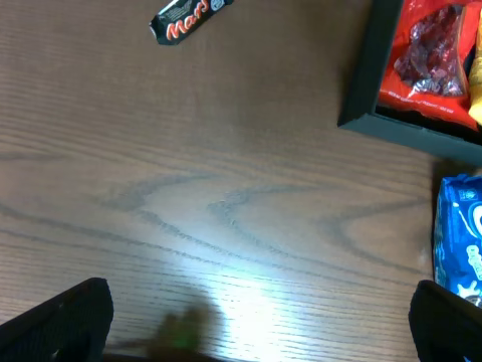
Query: Tell me: does a rightward step of the gripper take it toward the red snack packet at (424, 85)?
Result: Yes
Query: Is the blue Oreo pack more than 5 in distant from the gripper fingertips along a straight line?
Result: Yes
Query: For moving the blue Oreo pack to the red snack packet, state the direction in the image: up or down.
Result: up
